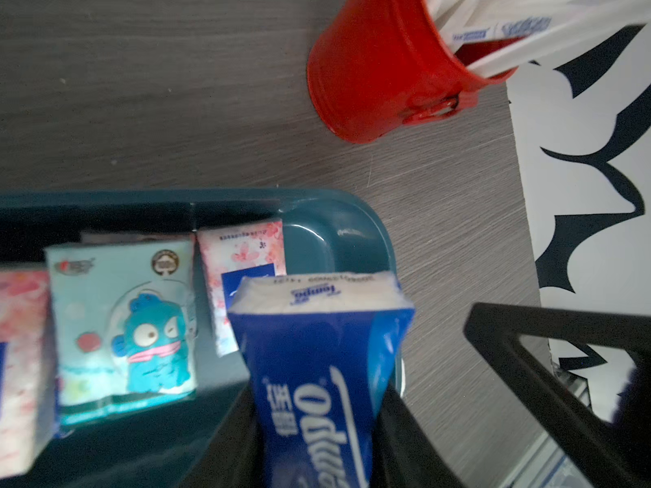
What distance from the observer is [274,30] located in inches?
8.04

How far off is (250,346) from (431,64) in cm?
15.1

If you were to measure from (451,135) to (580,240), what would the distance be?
0.250 m

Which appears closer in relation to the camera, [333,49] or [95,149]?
[95,149]

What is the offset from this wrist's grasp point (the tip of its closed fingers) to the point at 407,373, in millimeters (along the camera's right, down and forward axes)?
(86, 74, 188)

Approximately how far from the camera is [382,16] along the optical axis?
143 mm

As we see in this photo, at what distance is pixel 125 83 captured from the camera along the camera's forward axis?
0.522 ft

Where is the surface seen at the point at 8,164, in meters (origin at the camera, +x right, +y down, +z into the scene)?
(-0.169, -0.040, 0.135)

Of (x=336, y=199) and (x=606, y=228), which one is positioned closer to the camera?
(x=336, y=199)

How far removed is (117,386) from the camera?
0.377 feet

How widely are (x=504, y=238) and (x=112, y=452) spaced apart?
431mm

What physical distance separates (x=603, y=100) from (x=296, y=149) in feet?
1.226

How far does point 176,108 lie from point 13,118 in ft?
0.266

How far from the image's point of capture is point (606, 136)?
33.9cm

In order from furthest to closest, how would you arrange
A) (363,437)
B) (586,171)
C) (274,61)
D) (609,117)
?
(586,171), (609,117), (274,61), (363,437)

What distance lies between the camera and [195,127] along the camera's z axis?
0.179m

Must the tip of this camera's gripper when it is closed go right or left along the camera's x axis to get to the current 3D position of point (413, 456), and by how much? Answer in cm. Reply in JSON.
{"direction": "right", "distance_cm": 2.4}

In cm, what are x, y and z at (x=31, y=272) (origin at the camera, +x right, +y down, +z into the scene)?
(-11.5, 1.0, 10.1)

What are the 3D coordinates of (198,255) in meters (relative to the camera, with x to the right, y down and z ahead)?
(-0.084, 0.007, 0.176)

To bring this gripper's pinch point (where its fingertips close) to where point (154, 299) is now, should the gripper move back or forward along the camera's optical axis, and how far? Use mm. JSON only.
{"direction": "forward", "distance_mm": 22}

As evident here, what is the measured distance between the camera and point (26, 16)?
13.6 centimetres

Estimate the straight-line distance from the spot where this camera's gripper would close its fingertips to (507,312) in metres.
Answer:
0.077

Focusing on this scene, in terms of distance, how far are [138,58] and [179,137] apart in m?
0.049

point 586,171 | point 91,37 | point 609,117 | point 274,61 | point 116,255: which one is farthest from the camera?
point 586,171

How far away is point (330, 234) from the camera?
0.217 metres

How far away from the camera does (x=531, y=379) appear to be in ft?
0.314

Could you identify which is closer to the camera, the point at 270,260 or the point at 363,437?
the point at 363,437
